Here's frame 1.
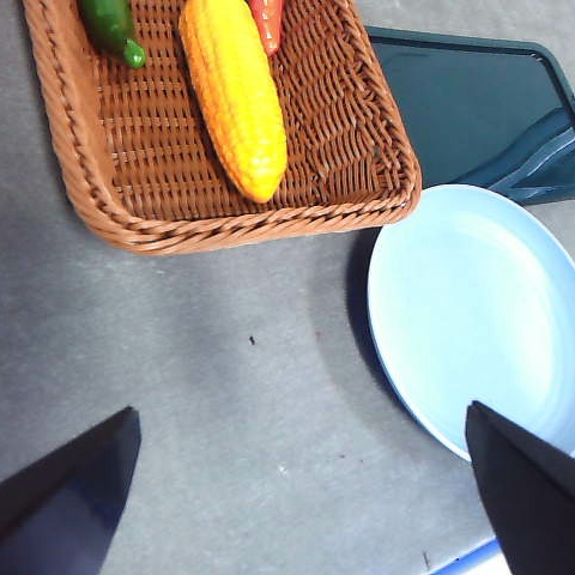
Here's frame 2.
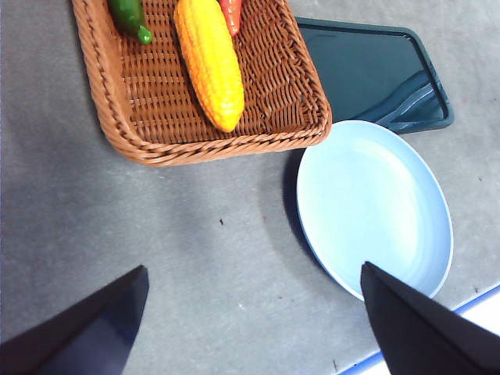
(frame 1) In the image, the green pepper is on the left.
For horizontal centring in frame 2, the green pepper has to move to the right.
